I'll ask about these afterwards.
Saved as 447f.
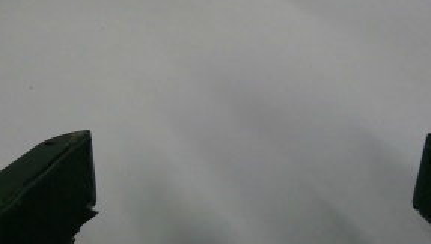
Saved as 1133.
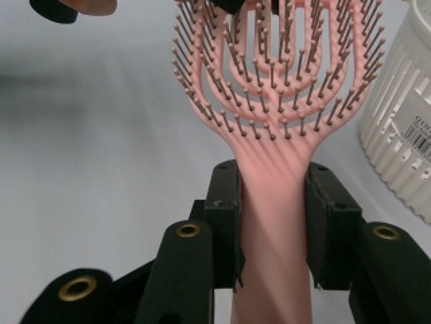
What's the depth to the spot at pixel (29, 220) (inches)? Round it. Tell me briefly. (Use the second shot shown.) Close to 8 inches.
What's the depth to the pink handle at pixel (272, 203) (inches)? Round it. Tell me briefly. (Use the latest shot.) The camera is 3 inches from the pink handle at pixel (272, 203).
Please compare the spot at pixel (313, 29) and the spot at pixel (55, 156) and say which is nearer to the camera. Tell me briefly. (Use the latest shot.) The spot at pixel (313, 29) is closer to the camera.
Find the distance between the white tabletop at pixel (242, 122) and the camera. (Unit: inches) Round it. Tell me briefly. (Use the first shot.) About 6 inches from the camera.
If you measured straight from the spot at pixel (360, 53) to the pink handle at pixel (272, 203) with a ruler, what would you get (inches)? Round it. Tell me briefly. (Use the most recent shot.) About 2 inches apart.
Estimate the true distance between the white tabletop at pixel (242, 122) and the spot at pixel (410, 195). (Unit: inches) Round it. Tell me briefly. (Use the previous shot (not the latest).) I get 3 inches.
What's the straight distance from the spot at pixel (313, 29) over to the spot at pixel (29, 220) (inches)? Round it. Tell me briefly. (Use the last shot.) Looks like 8 inches.
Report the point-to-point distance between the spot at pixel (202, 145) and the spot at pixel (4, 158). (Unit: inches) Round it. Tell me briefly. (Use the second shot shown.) Best guess: 6 inches.
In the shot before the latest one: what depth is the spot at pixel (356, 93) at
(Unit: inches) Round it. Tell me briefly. Approximately 6 inches.
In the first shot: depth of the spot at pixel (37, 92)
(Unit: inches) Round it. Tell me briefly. 6 inches, roughly.
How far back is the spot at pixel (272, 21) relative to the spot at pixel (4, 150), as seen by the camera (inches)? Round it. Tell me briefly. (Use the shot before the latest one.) The spot at pixel (272, 21) sits 1 inch further back.
